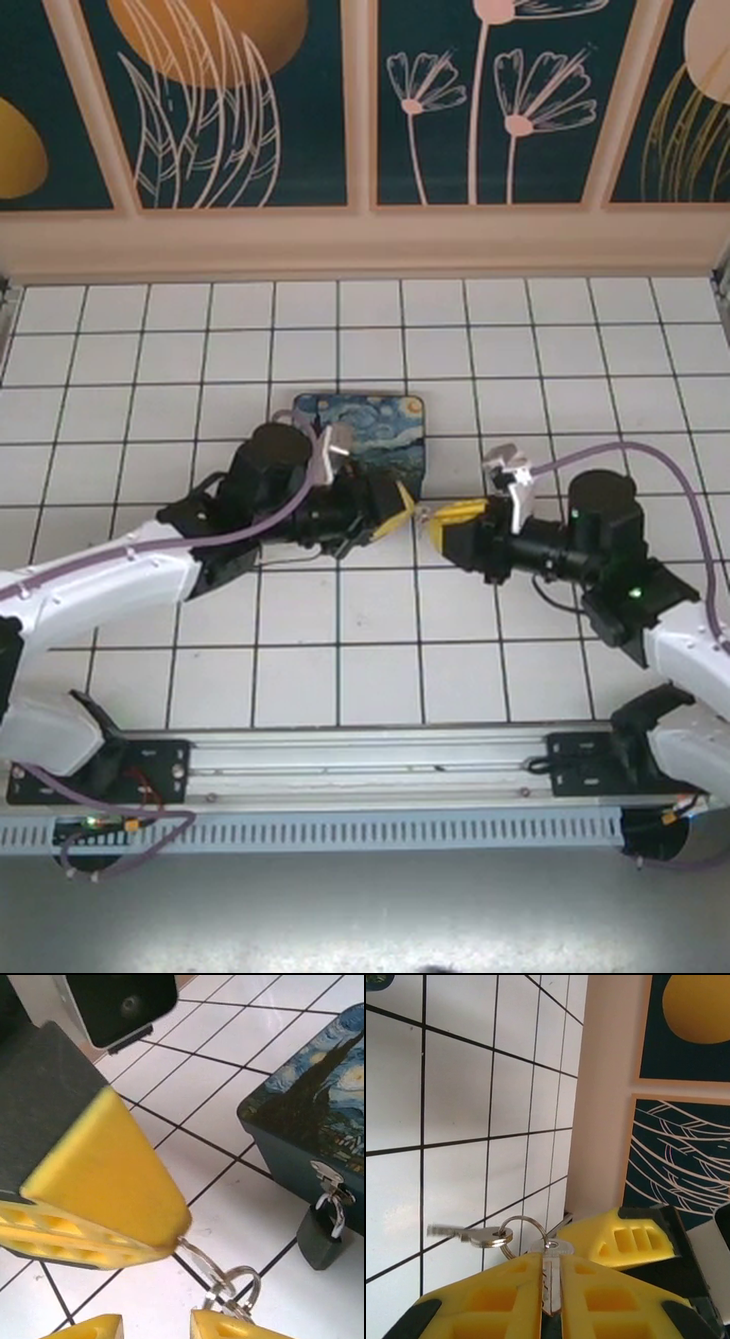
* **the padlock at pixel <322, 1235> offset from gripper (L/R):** Right 10 centimetres.
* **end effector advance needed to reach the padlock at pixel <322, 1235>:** 14 centimetres.
